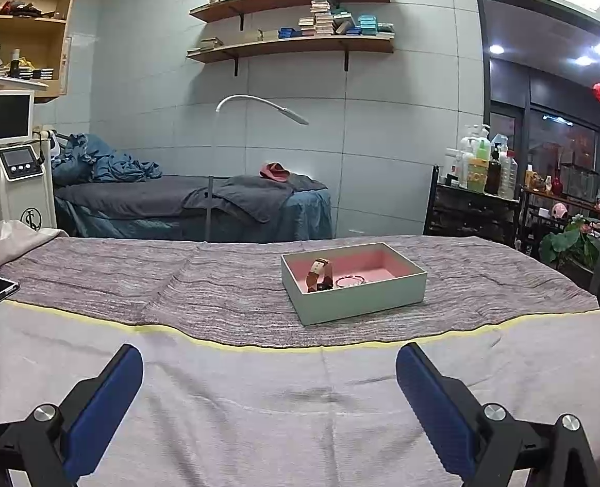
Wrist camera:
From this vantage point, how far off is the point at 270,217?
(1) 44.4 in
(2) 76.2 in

1

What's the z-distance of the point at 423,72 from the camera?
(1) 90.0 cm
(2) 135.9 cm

2

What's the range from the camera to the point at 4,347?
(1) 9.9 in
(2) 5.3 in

1

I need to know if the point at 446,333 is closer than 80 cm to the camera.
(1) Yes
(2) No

1

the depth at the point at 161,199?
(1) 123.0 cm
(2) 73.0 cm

1

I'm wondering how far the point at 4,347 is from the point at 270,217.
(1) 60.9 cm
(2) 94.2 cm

2

